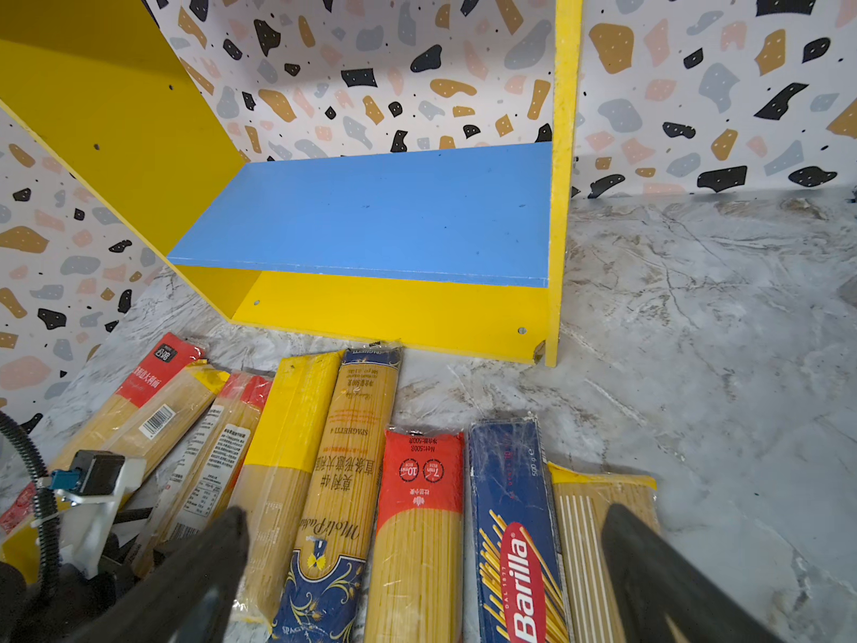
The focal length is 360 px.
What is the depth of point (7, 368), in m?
0.592
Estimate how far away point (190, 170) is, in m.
0.504
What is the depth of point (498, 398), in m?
0.411
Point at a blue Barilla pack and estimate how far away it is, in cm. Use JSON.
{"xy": [521, 595], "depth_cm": 27.2}
